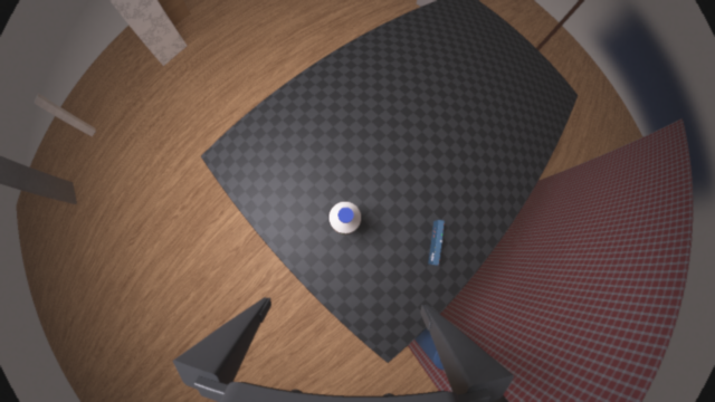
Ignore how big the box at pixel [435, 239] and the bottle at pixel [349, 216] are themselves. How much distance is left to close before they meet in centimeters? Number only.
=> 19.3
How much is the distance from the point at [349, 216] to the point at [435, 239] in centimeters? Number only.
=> 24.9
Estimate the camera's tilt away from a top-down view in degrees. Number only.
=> 11
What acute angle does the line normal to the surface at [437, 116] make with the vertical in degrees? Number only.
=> 0
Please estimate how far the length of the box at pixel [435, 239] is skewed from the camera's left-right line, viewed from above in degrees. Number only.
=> 81
